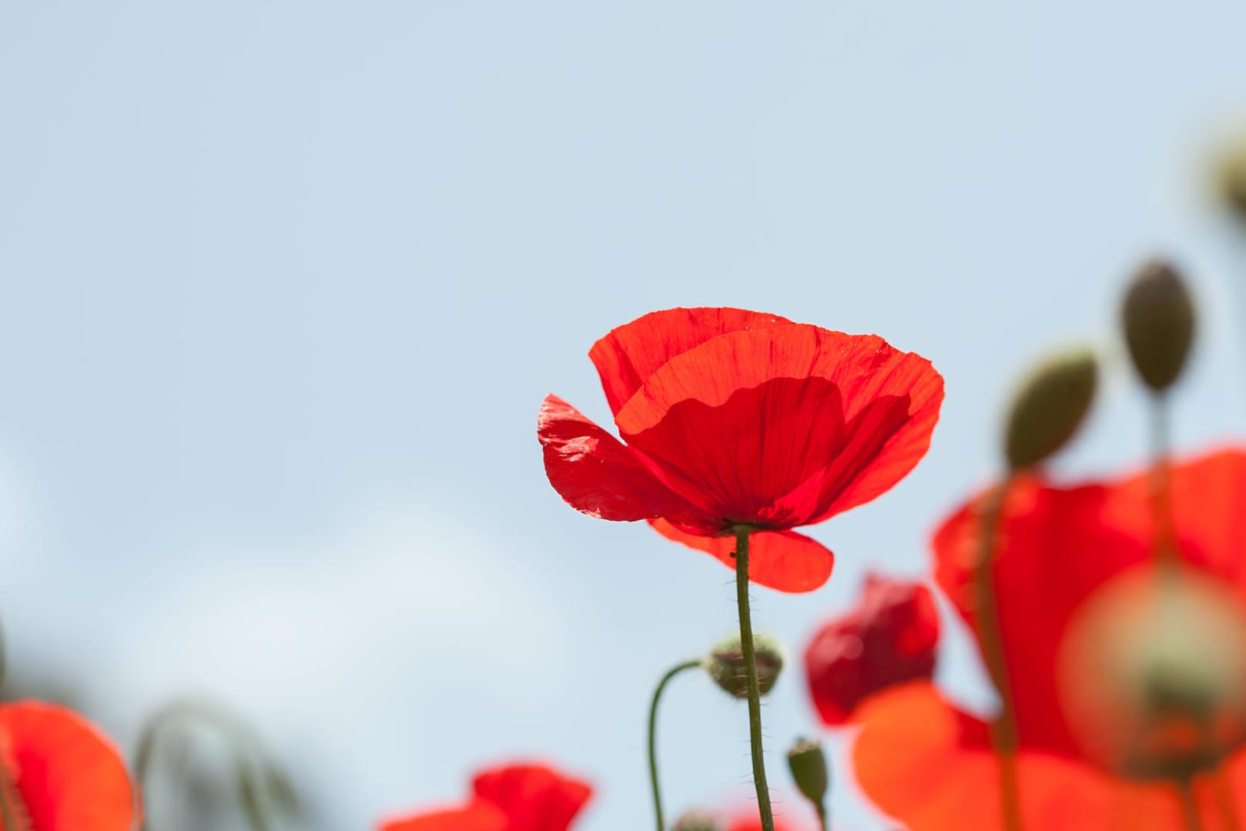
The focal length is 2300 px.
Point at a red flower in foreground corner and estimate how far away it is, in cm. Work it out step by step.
Pixel: (743, 432)
Edges: (541, 440), (937, 418)
Apparent size = √((937 - 541)² + (440 - 418)²) = 397 px
Real size ≈ 7.5 cm
Depth = focal length · real size / apparent size = 2300 · 7.5 / 397 = 43.5 cm
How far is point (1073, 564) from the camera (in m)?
0.302
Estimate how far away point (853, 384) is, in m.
0.432
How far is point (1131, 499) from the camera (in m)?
0.300
